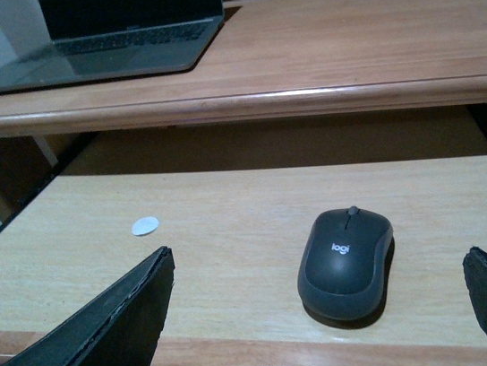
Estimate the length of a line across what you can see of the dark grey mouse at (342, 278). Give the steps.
Actual size ~ 8.3 cm
Opposite edges: (336, 321), (354, 206)
Size in the image = sqrt((354 - 336)**2 + (321 - 206)**2) = 116 px
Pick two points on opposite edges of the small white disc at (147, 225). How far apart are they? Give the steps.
Actual size ~ 2.6 cm
Opposite edges: (131, 228), (159, 223)
Size in the image = sqrt((159 - 131)**2 + (228 - 223)**2) = 28 px
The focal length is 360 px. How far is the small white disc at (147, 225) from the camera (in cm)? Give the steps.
Distance from the camera = focal length * actual size / size in the image = 360 * 2.6 / 28 = 33.4 cm
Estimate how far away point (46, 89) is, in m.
0.422
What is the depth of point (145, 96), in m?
0.360
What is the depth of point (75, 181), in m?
0.405
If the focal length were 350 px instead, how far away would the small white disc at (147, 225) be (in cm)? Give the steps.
Distance from the camera = focal length * actual size / size in the image = 350 * 2.6 / 28 = 32.5 cm
